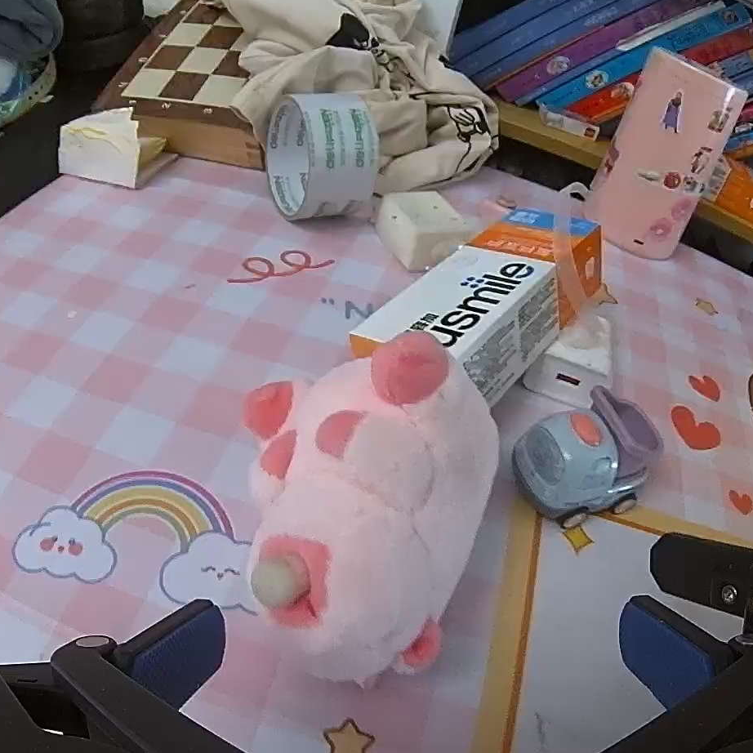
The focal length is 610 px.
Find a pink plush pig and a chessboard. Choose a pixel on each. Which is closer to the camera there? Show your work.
Pink plush pig: pixel (375, 469), depth ~ 16.7 cm
Chessboard: pixel (180, 82), depth ~ 36.7 cm
Comparison: 16.7 < 36.7
Closer to the camera: pink plush pig
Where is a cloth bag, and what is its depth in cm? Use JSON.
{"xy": [330, 19], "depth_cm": 34.9}
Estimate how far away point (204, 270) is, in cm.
31.7
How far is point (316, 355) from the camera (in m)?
0.29
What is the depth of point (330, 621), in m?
0.16
